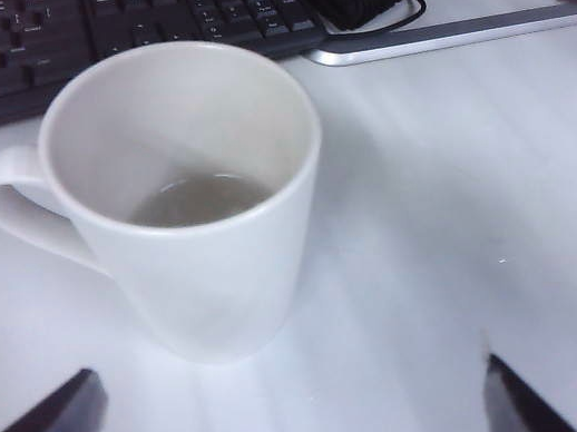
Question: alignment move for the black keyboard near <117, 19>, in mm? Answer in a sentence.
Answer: For the TCP to aim directly at the black keyboard near <117, 19>, the required in-plane correction is 137 millimeters to the left and 8 millimeters up.

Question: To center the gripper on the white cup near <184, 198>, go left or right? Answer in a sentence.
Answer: From the hand's current position, the white cup near <184, 198> is to the left.

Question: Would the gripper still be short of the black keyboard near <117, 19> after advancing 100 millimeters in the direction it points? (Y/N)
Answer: Y.

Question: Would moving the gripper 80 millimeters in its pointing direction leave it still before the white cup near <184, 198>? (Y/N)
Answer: Y.

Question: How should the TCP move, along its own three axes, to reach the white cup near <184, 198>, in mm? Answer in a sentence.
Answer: Go 61 millimeters to the left, 40 millimeters down and 129 millimeters forward.

